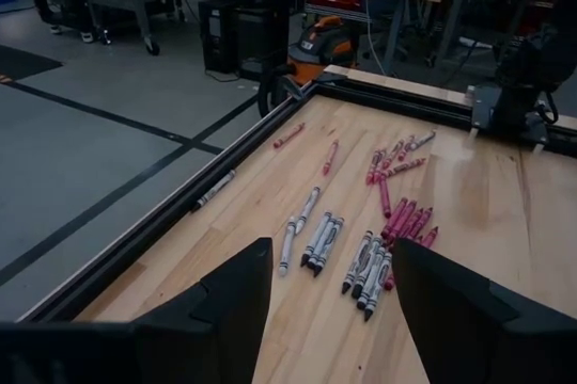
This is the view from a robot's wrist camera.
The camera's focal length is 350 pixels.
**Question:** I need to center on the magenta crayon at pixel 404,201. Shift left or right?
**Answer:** Right

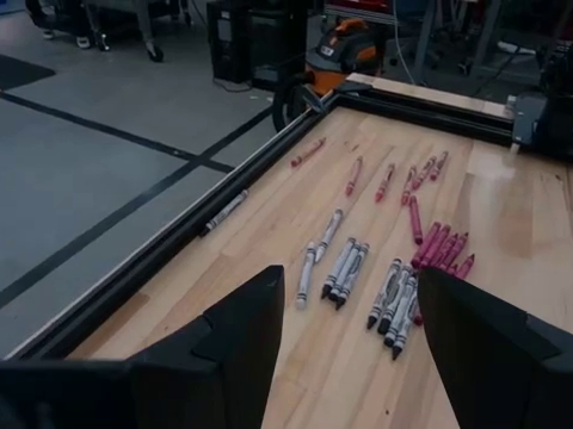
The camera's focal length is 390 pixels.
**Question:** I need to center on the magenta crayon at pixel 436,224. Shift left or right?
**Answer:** Right

